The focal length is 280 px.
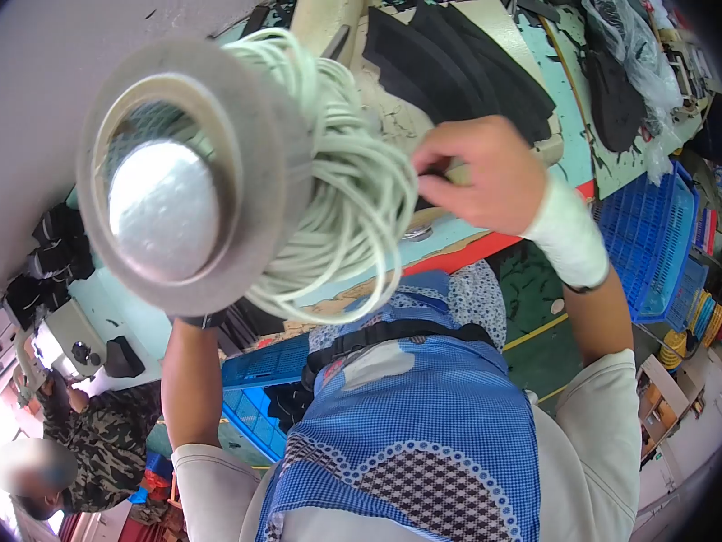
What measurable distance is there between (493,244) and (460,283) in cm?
12.7

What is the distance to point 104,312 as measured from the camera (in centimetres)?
49.4

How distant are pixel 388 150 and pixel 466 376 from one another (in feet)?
0.84

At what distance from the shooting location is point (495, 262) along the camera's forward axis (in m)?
1.31

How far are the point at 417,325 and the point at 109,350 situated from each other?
2.570ft

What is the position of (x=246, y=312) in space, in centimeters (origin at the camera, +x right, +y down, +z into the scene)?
(-20.4, 7.5, 46.2)

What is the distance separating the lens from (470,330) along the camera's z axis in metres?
0.34

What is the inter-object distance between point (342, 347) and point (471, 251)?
0.27 meters

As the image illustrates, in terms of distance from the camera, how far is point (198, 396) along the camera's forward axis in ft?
0.72

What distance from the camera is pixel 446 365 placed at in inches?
10.52

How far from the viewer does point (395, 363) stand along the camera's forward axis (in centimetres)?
28.9

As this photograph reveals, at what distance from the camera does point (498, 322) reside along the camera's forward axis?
1.214 feet

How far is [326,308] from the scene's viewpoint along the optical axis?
0.47 m

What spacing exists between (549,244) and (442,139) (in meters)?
0.10

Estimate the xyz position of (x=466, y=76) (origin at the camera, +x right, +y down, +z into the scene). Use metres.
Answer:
(0.097, -0.167, 0.184)

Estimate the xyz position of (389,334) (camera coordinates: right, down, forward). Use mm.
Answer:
(34, 75, 322)

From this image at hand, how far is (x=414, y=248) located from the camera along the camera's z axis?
1.421ft
